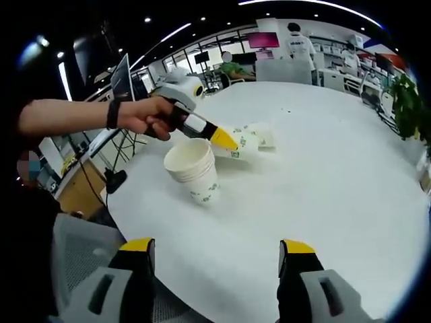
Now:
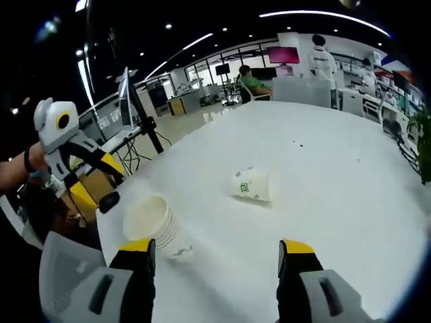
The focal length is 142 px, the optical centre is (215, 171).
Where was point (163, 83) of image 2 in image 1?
[141, 78]
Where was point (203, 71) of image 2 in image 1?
[182, 61]
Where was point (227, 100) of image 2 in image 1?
[207, 87]
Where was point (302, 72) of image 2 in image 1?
[281, 55]
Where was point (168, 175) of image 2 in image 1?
hidden
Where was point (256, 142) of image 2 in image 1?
[249, 112]
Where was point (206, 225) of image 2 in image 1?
[224, 174]
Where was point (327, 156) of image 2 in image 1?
[312, 118]
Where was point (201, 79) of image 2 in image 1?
[180, 69]
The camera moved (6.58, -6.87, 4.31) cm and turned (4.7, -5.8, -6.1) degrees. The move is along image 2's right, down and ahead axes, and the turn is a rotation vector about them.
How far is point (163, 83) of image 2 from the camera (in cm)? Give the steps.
Match in image 1: (141, 78)
Lens distortion: too large to triangulate
Estimated depth ≈ 486.1 cm
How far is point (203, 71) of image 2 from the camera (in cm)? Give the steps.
Match in image 1: (182, 61)
Lens distortion: too large to triangulate
Estimated depth ≈ 463.8 cm
